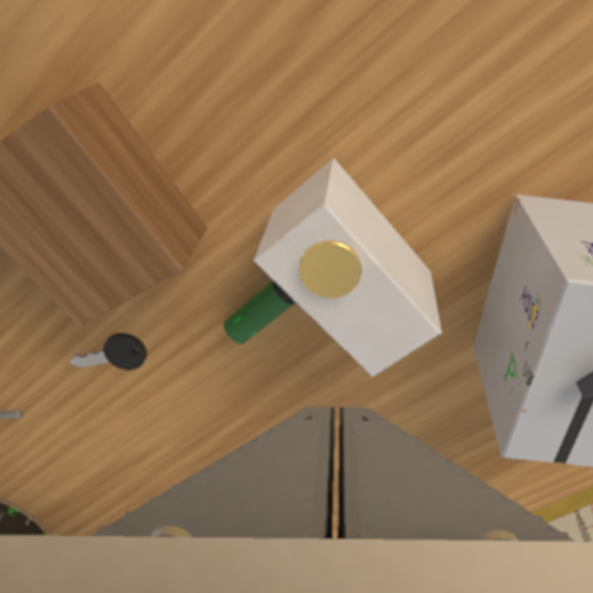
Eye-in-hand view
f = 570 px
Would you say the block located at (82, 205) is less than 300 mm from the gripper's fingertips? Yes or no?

yes

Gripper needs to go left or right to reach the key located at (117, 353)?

left

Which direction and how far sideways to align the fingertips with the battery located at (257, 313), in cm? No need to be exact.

left 4 cm

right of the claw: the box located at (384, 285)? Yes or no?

yes

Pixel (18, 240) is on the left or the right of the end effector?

left

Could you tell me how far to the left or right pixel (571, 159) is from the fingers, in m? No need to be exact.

right 0.09 m

